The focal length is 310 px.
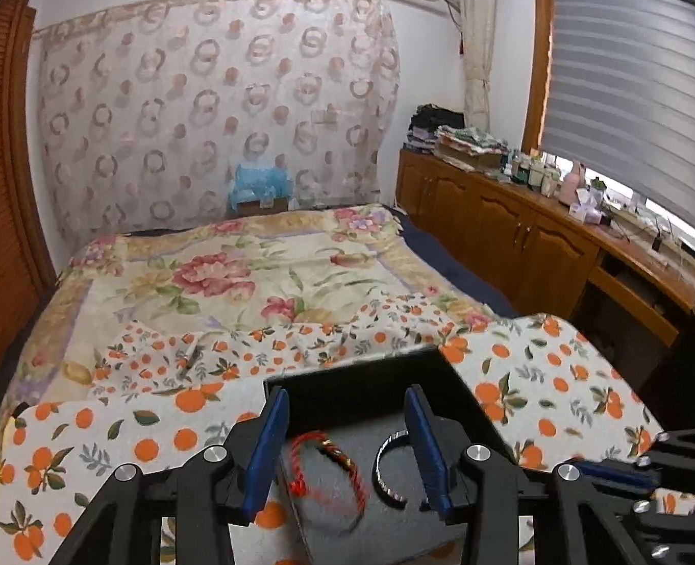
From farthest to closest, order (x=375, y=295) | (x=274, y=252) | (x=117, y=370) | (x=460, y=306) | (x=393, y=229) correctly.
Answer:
(x=393, y=229) > (x=274, y=252) > (x=460, y=306) > (x=375, y=295) > (x=117, y=370)

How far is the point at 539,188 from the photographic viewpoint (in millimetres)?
1465

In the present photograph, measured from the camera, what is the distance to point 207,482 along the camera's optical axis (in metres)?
0.059

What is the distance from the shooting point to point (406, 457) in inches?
7.75

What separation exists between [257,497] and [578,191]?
154.1 centimetres

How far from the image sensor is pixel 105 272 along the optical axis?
2.836 ft

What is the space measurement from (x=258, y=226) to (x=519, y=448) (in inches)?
46.78

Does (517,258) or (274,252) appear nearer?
(274,252)

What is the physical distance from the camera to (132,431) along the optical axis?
18.7 cm

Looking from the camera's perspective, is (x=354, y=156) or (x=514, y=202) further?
(x=354, y=156)

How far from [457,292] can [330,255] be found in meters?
0.436

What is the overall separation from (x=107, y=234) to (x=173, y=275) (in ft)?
3.923

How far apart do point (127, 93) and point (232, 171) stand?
2.880ft

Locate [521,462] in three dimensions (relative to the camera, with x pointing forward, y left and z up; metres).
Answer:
(0.194, -0.141, -0.140)

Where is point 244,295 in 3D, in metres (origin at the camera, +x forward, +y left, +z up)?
(0.841, 0.287, -0.032)

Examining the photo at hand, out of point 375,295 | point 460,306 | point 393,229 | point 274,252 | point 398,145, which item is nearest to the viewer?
point 375,295

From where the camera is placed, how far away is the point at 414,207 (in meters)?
2.117

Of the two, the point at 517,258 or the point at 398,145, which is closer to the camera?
the point at 517,258

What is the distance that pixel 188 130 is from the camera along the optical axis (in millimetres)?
1520

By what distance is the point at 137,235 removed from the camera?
1.095 meters

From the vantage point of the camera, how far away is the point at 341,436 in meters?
0.212

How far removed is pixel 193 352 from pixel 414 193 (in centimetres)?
185.4

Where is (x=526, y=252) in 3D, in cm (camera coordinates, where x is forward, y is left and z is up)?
(130.7, -83.9, 15.8)
